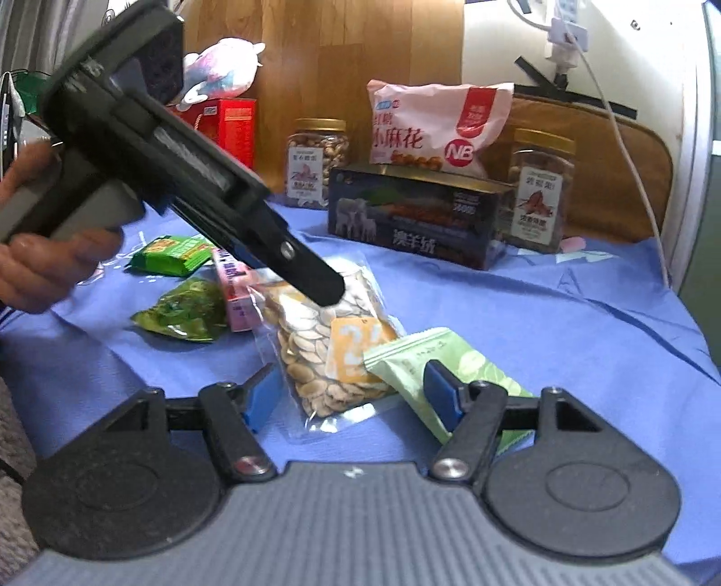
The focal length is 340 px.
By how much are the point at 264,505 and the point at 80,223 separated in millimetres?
150

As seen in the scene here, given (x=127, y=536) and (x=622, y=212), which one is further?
(x=622, y=212)

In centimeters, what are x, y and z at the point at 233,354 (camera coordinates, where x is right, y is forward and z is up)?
(-7.3, 19.5, -4.0)

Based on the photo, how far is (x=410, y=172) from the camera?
375 millimetres

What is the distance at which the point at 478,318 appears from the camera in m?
0.24

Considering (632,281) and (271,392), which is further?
(632,281)

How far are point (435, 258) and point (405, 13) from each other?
17.63 inches

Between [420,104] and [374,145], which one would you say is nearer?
[420,104]

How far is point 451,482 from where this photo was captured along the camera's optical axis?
0.05m

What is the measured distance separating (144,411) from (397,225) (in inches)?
12.39

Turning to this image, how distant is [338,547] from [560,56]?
578 millimetres

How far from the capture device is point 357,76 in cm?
51.3

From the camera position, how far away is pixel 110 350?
0.18 metres

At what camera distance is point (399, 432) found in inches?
5.88

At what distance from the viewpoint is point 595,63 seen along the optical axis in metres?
0.34

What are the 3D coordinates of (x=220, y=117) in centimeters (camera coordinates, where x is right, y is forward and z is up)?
(-23.7, 51.6, 31.0)

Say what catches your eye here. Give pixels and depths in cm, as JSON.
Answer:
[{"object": "big pink-white snack bag", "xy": [432, 126], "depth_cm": 44.0}, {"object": "dark green pouch", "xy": [184, 310], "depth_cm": 21.4}, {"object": "dark tin box", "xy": [415, 221], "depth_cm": 33.8}, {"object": "red box", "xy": [225, 126], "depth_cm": 53.3}, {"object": "bright green packet", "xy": [176, 248], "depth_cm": 29.4}, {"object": "blue cloth", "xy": [540, 325], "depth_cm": 23.3}]

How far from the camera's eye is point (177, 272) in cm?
28.0
